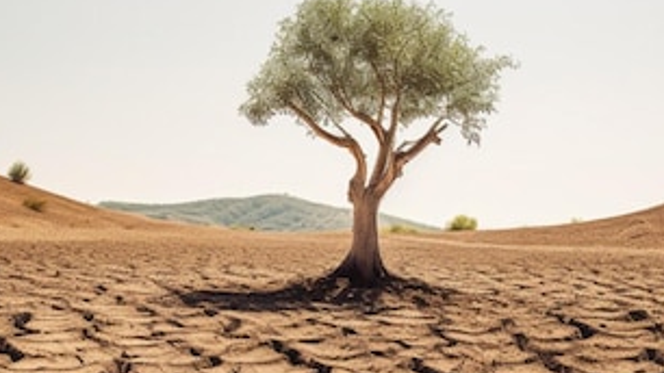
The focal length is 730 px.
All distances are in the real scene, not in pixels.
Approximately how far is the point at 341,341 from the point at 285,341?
307 millimetres

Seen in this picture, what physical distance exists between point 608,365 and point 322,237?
17213 millimetres

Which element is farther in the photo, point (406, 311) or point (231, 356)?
point (406, 311)

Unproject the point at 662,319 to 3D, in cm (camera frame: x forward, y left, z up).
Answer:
(453, -214, -86)

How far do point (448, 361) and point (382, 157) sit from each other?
11.8 feet

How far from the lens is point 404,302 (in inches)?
221

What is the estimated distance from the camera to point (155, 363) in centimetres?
335

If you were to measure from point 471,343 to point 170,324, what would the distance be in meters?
1.81

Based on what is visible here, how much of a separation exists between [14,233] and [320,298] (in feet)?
32.2

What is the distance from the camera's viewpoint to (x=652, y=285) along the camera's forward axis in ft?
21.8

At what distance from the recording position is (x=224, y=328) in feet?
14.1

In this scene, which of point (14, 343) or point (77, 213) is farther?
point (77, 213)

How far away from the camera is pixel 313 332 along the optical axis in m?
4.18

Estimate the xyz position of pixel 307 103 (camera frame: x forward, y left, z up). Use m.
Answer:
(7.52, 0.24, 0.84)

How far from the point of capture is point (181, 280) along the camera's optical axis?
688 cm

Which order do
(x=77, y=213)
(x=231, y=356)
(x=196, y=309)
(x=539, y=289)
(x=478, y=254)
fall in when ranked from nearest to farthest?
(x=231, y=356), (x=196, y=309), (x=539, y=289), (x=478, y=254), (x=77, y=213)

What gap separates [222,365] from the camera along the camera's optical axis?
334 centimetres

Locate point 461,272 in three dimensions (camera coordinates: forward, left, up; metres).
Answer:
(8.94, -1.62, -1.07)

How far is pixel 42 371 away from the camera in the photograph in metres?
3.16

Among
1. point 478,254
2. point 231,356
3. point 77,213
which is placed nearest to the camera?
point 231,356

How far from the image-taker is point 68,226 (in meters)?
17.1

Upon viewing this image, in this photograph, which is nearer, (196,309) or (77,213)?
(196,309)

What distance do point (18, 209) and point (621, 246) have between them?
45.3 feet
